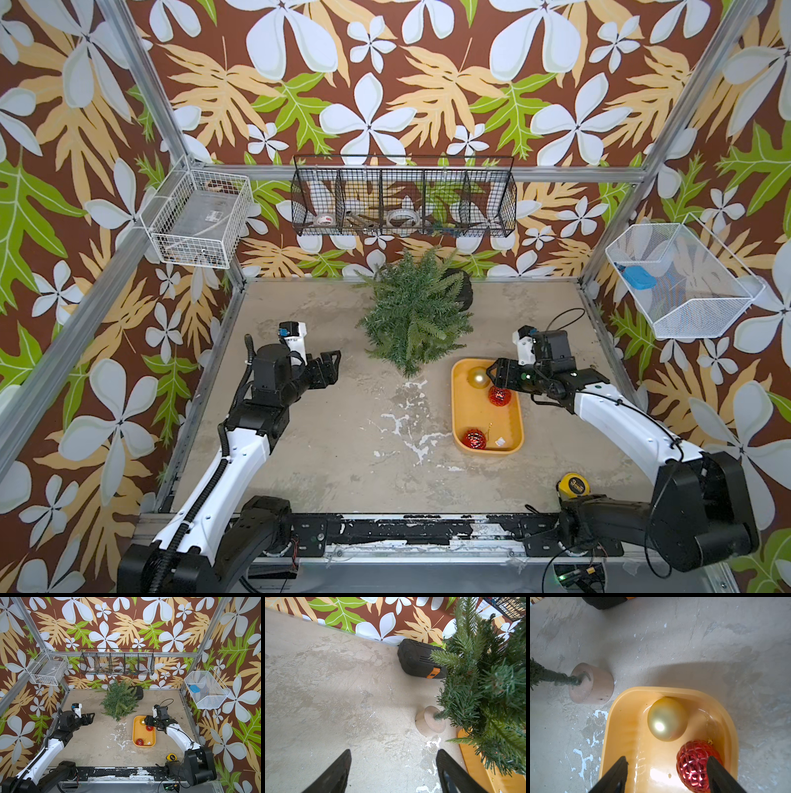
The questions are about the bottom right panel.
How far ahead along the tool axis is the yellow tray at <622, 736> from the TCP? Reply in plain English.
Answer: 7.4 centimetres more.
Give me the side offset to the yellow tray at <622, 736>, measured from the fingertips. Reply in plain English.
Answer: Approximately 6.9 centimetres to the left.
